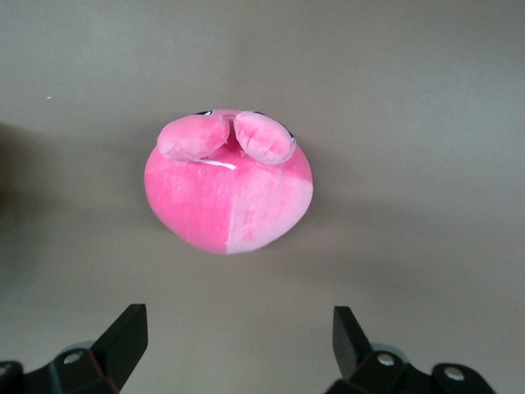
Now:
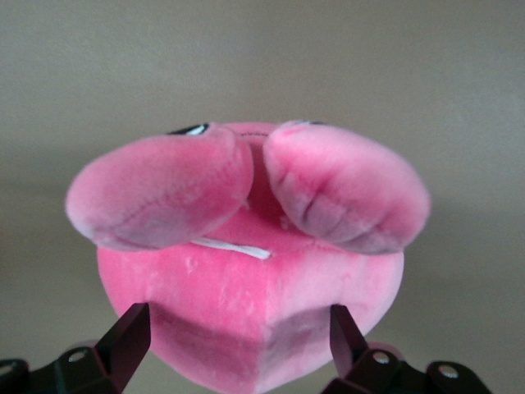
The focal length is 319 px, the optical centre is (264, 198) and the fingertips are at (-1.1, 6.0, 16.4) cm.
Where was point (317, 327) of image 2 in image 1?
[259, 210]
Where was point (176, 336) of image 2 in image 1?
[192, 212]
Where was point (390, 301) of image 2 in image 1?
[303, 207]
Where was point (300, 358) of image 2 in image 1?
[251, 226]
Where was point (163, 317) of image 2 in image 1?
[185, 202]
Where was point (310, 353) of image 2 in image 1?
[256, 225]
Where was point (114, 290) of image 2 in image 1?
[157, 192]
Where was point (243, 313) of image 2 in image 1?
[223, 194]
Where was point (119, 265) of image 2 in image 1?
[162, 179]
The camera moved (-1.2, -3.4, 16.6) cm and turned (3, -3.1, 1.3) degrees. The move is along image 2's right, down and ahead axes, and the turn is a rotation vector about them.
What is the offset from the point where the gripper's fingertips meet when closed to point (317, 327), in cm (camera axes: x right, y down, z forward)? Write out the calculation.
In image 1: (259, 210)
Lens distortion: small
Corrected for the turn = (259, 210) rotated by (-3, 3.1, -1.3) degrees = (277, 227)
Shift in y = 227 - 327 = -100 px
Pixels from centre = 227 - 198 = 29 px
Depth = (focal length · move down - pixels from centre · move ahead) / shift = (319 · (-3.4) - 29 · 16.6) / (-100) = (-1084.6 - 481.4) / (-100) = -1566 / (-100) = 15.7 cm
Right of the camera = (x - centre x) · depth / focal length = (317 - 264) · 15.7 / 319 = 2.6 cm
Down from the camera = (y - centre y) · depth / focal length = (327 - 198) · 15.7 / 319 = 6.3 cm
From the fingertips = (right, down, depth) - fingertips = (2.6, 6.3, 15.7) - (-1.1, 6.0, 16.4) = (3.7, 0.3, -0.7) cm
Is that point where the fingertips would close? maybe
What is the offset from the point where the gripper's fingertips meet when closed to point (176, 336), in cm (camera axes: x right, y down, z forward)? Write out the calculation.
In image 1: (192, 212)
Lens distortion: small
Corrected for the turn = (192, 212) rotated by (-3, 3.1, -1.3) degrees = (210, 230)
Shift in y = 230 - 336 = -106 px
Pixels from centre = 230 - 198 = 32 px
Depth = (focal length · move down - pixels from centre · move ahead) / shift = (319 · (-3.4) - 32 · 16.6) / (-106) = (-1084.6 - 531.2) / (-106) = -1615.8 / (-106) = 15.2 cm
Right of the camera = (x - centre x) · depth / focal length = (176 - 264) · 15.2 / 319 = -4.2 cm
Down from the camera = (y - centre y) · depth / focal length = (336 - 198) · 15.2 / 319 = 6.6 cm
From the fingertips = (right, down, depth) - fingertips = (-4.2, 6.6, 15.2) - (-1.1, 6.0, 16.4) = (-3.1, 0.6, -1.2) cm
Is that point where the fingertips would close? maybe
